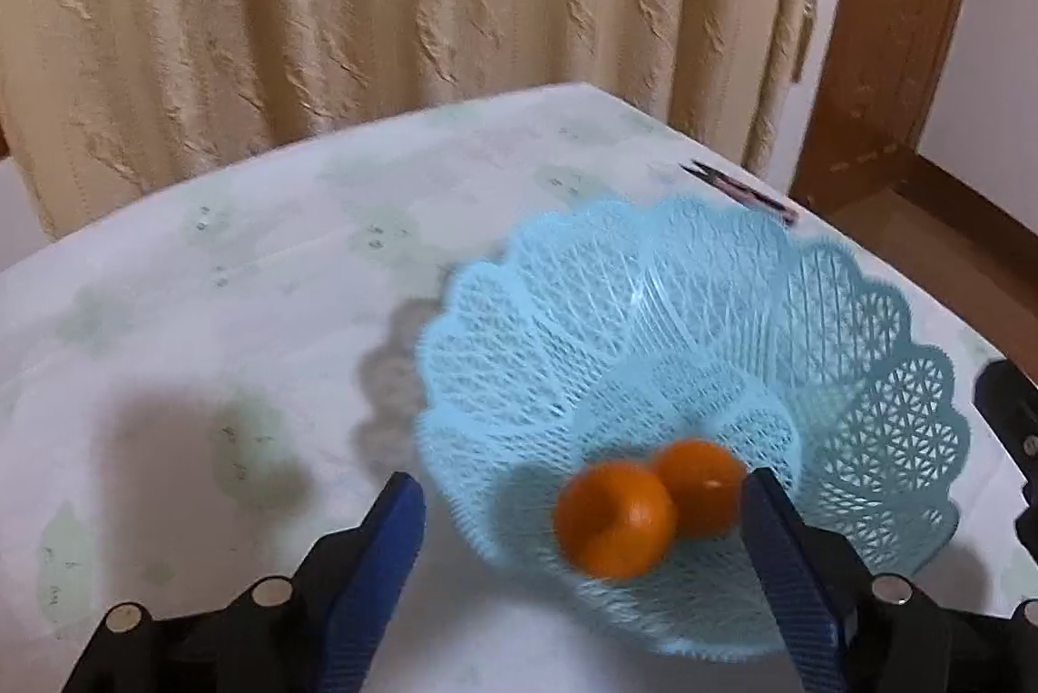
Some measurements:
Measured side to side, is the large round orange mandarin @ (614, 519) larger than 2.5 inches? no
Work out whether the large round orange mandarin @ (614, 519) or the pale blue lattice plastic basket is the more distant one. the pale blue lattice plastic basket
